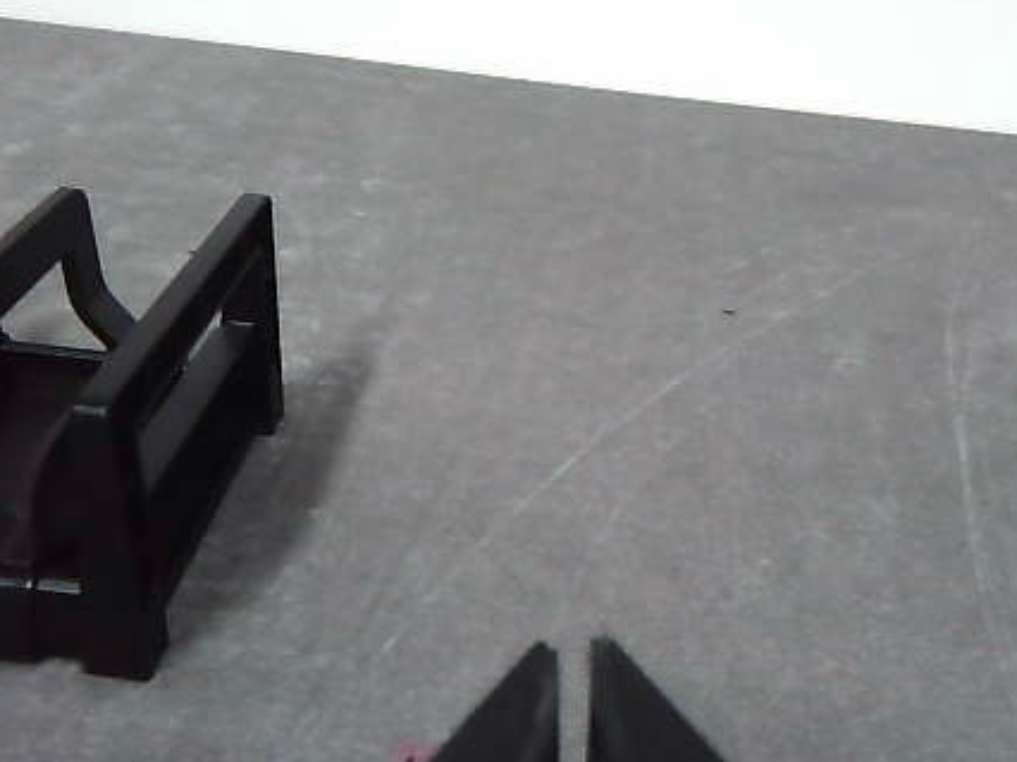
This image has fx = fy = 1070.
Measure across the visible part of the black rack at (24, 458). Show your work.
Real size ~ 12.2 cm
Endpoints: (10, 657), (42, 204)
Apparent size = sqrt((42 - 10)**2 + (657 - 204)**2) = 454 px
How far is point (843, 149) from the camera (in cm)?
64.8
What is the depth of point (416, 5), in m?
0.67
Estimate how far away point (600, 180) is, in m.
0.57
